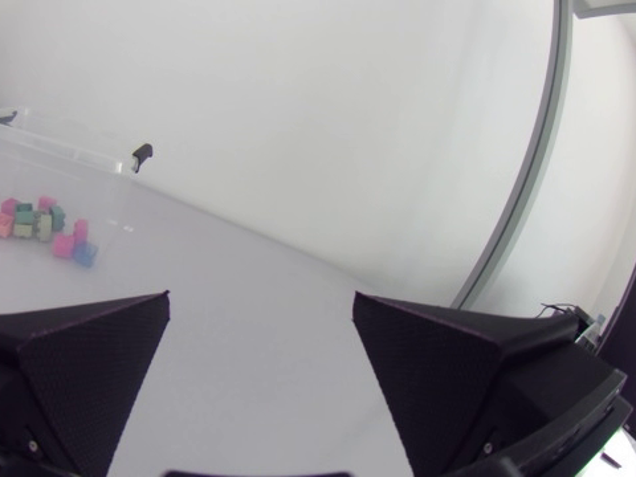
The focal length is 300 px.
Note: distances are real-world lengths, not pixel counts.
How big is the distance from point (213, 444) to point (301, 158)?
2.226ft

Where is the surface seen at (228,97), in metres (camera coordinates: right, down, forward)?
(-0.220, -0.364, 0.690)

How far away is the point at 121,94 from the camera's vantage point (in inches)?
25.19

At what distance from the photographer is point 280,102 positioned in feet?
2.334

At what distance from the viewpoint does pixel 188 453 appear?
20.4 cm

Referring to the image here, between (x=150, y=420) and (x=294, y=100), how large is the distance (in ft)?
2.410

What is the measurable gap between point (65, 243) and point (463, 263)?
1.043 metres

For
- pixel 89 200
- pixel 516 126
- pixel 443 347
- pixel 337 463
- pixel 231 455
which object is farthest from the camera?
pixel 516 126

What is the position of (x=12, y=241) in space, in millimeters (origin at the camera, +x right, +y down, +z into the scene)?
(-440, 13, 270)

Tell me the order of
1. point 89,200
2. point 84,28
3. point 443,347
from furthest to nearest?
point 84,28 → point 89,200 → point 443,347

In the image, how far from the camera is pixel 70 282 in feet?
0.967

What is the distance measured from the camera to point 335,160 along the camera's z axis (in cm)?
77.8

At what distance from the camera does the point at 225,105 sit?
69.7 centimetres

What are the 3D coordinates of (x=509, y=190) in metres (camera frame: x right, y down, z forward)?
(0.656, -0.149, 0.862)

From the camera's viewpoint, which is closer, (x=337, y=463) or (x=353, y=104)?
(x=337, y=463)

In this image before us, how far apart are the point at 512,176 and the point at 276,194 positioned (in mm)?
780

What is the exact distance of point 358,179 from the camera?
80.1cm

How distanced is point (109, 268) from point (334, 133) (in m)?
0.614

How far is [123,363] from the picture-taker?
0.063 m

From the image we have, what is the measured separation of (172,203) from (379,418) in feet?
2.214

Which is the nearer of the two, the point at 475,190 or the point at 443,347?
the point at 443,347

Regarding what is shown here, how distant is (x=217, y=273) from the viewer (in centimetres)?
52.0

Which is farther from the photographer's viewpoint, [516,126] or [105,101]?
[516,126]
